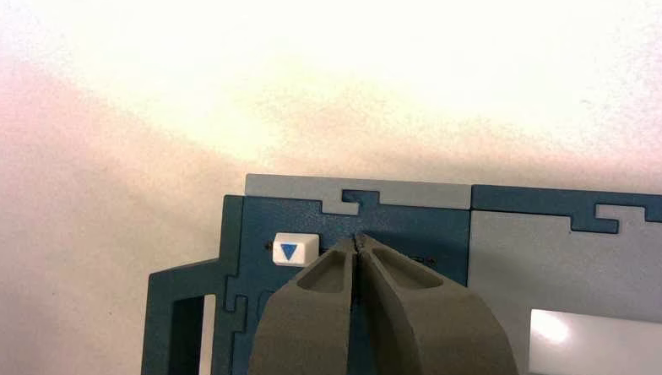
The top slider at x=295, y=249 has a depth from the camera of 14 centimetres.
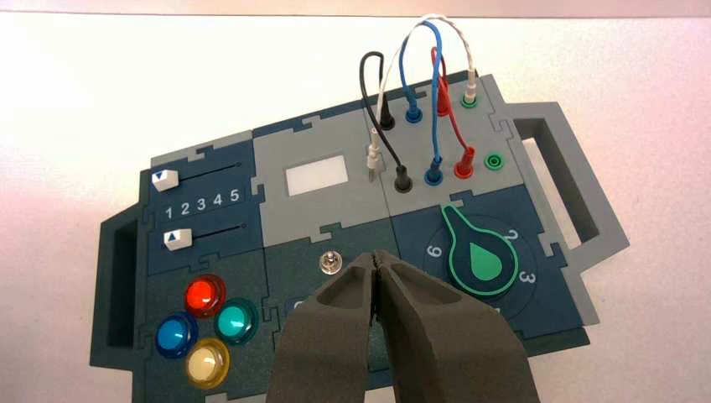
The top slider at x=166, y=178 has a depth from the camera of 29 centimetres.
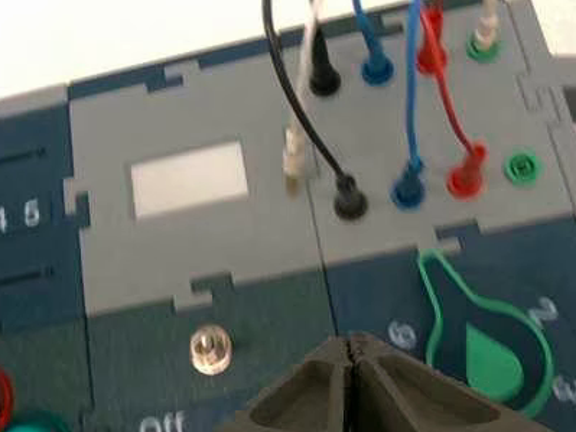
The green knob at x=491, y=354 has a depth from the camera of 20 centimetres.
